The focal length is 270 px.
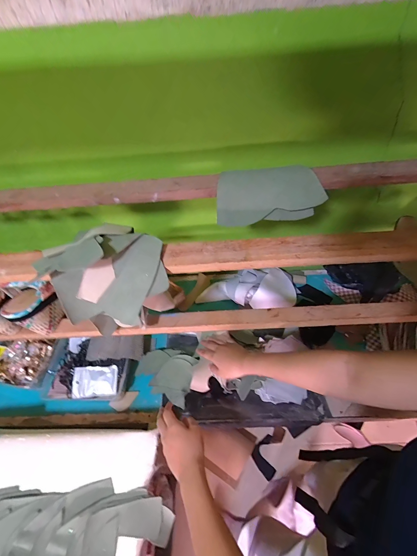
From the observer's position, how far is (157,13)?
0.17 metres

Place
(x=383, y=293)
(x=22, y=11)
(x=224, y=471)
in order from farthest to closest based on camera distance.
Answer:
(x=224, y=471)
(x=383, y=293)
(x=22, y=11)

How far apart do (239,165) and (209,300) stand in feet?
1.34

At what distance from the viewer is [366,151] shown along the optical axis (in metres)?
0.60

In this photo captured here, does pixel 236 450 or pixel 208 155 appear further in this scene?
pixel 236 450

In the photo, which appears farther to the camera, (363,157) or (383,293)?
(383,293)

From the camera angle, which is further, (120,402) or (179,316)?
(120,402)

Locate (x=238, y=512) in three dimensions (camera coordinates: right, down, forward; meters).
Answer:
(0.115, 0.898, 1.014)

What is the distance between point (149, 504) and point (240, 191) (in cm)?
55.4

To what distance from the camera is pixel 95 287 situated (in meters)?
0.35

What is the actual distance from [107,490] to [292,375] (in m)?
0.38

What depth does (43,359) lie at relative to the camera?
0.69 metres

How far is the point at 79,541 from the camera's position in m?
0.43

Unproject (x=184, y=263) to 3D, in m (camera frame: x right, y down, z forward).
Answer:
(-0.032, -0.020, 0.361)

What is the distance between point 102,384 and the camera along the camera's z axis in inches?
25.28

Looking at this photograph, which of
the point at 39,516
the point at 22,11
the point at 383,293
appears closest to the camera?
the point at 22,11

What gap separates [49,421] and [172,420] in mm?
404

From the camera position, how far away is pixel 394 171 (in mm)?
435

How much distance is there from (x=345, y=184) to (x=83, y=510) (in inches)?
27.74

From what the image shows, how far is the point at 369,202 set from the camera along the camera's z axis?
704mm

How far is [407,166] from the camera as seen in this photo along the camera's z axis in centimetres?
43.9

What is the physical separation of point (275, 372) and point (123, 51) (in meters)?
0.63

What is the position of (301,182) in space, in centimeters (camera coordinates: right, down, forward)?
(15.5, -16.1, 44.5)
